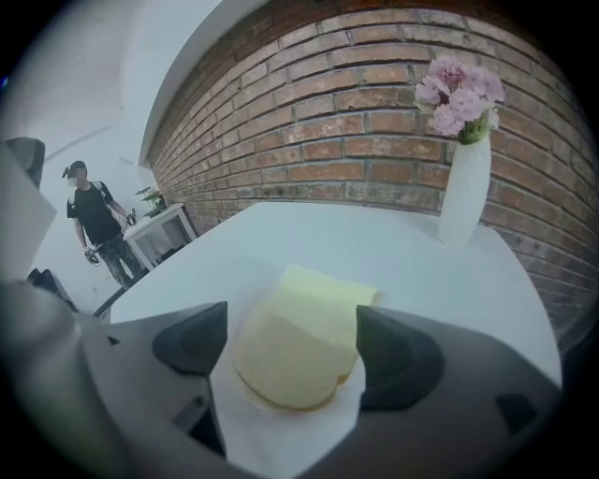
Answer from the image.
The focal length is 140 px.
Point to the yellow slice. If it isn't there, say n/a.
(322, 295)
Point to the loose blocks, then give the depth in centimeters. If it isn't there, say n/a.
n/a
